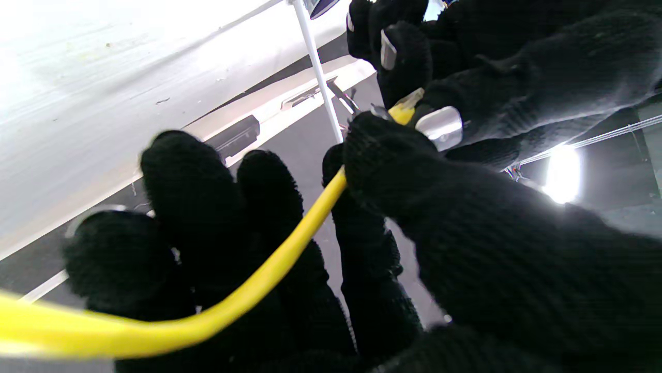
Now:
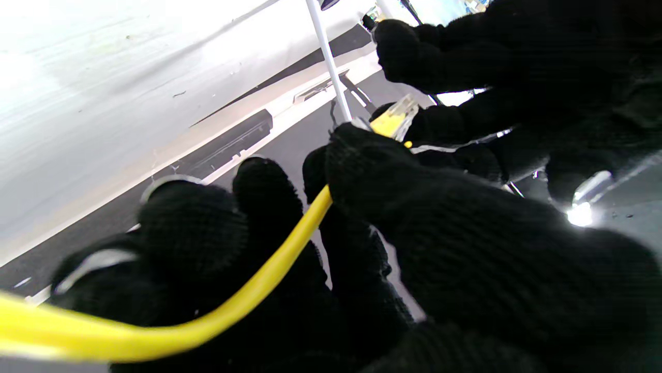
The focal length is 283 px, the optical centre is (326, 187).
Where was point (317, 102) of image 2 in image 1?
[304, 109]
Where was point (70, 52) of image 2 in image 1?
[47, 59]
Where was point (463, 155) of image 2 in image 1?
hidden
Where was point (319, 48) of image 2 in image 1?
[307, 55]
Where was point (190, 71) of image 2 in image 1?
[174, 78]
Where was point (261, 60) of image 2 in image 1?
[249, 66]
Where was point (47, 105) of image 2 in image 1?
[21, 114]
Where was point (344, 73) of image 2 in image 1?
[332, 80]
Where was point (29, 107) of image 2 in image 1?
[1, 116]
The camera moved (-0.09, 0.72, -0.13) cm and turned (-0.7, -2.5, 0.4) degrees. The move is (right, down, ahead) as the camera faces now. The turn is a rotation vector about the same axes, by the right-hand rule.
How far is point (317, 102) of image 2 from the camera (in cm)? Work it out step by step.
In image 1: (304, 109)
Lens distortion: small
With the camera's turn undone = (304, 109) rotated by (0.7, 2.5, -0.4) degrees = (316, 106)
Disparity in y = 106 - 102 = 4 px, too small to triangulate
Estimated depth ~ 67.5 cm
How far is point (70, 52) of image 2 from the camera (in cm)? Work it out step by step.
In image 1: (47, 59)
Lens distortion: too large to triangulate
Estimated depth ~ 17.8 cm
